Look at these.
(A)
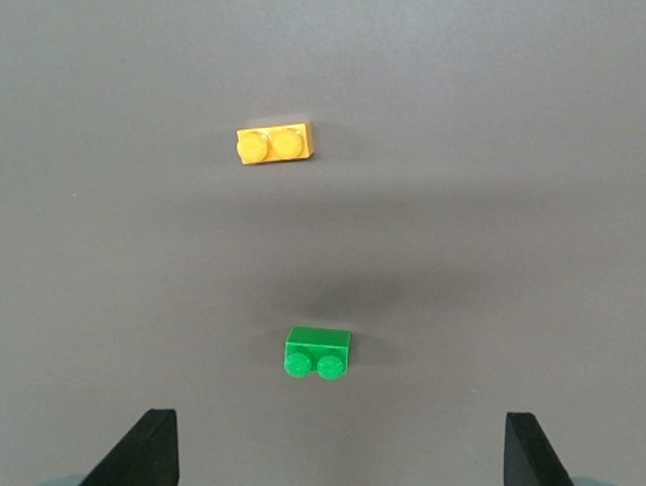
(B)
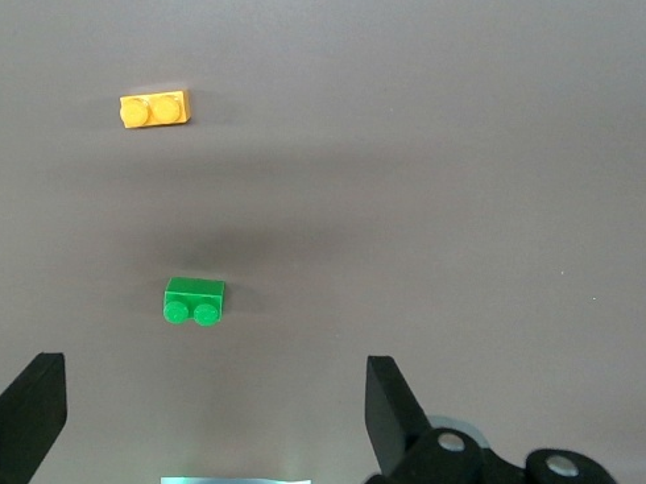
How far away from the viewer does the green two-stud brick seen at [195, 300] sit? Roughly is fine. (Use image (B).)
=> It's about 553 mm away.
